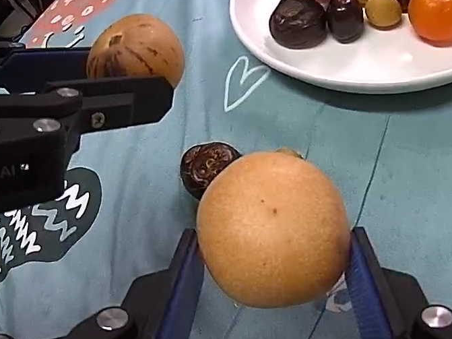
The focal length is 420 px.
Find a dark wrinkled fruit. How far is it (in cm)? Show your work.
Location: (299, 18)
Opposite edges: (269, 21), (326, 21)
Apparent span = 326 − 269 = 57 px
Physical span ≈ 4.4 cm
Distance from the camera = focal length × physical span / apparent span = 420 × 4.4 / 57 = 32.4 cm
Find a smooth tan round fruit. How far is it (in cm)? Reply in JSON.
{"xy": [273, 228], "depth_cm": 9.8}
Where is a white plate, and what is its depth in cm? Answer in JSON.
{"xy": [392, 60], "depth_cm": 28.5}
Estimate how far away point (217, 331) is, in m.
0.21
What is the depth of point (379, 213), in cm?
22.8
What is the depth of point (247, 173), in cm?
11.0
